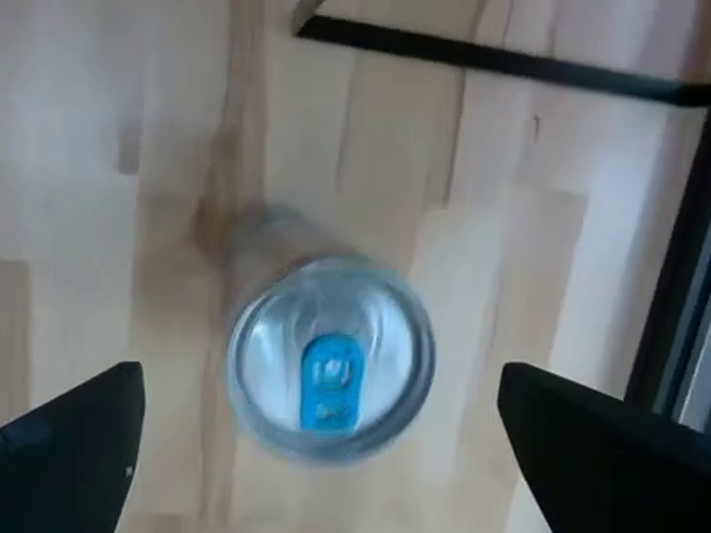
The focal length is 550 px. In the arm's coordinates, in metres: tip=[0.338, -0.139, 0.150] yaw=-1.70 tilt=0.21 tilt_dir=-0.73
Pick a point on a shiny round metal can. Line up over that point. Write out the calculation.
Shiny round metal can: pixel (330, 343)
Spot straight below the gripper: (315, 353)
Error right in the picture ~ 0.004 m
Error up in the picture ~ 0.002 m
Picture right, in the arm's axes = (cos(yaw), sin(yaw)) = (cos(-1.70), sin(-1.70)) = (-0.129, -0.992)
Picture up, in the arm's axes = (-sin(yaw), cos(yaw)) = (0.992, -0.129)
Move = error right * picture right + error up * picture up = 0.004 * (-0.129, -0.992) + 0.002 * (0.992, -0.129) = (0.001, -0.004) m
Goal = tip + move = (0.338, -0.139) + (0.001, -0.004) = (0.339, -0.143) m
Length of the move = sqrt(0.001**2 + (-0.004)**2) = 0.004 m
Lined up before the move (within 0.02 m)? 0.004 < 0.02, so yes
